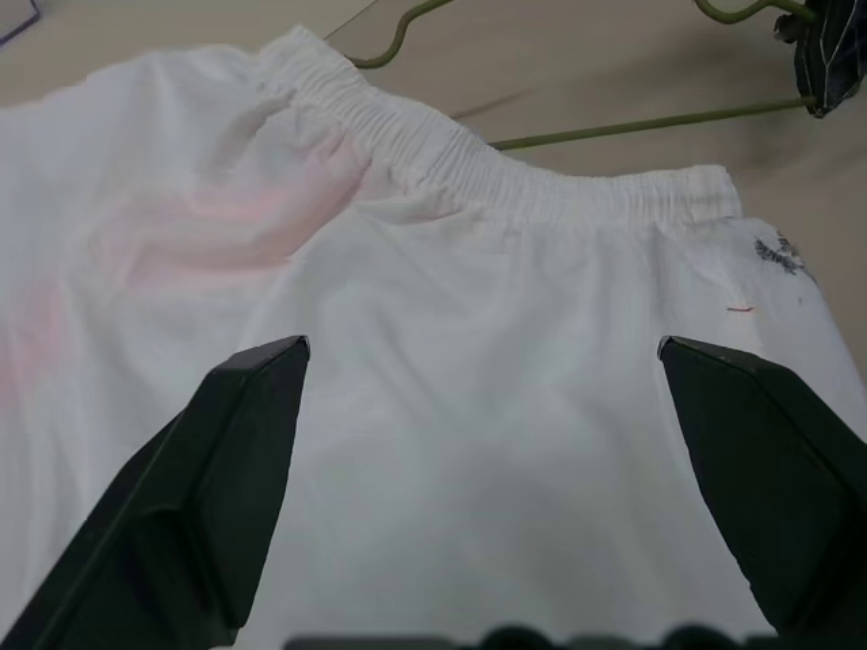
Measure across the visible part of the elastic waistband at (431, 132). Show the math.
Actual size ≈ 21.8 cm
Opposite edges: (261, 75), (698, 221)
Size in the image = √((698 − 261)² + (221 − 75)²) = 461 px
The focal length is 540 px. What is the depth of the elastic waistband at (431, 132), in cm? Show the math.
Distance from the camera = focal length × actual size ÷ size in the image = 540 × 21.8 ÷ 461 = 25.5 cm
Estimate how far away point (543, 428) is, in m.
0.177
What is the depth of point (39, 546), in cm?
14.6
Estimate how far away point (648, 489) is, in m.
0.165
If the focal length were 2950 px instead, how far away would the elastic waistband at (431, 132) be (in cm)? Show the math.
Distance from the camera = focal length × actual size ÷ size in the image = 2950 × 21.8 ÷ 461 = 139.5 cm
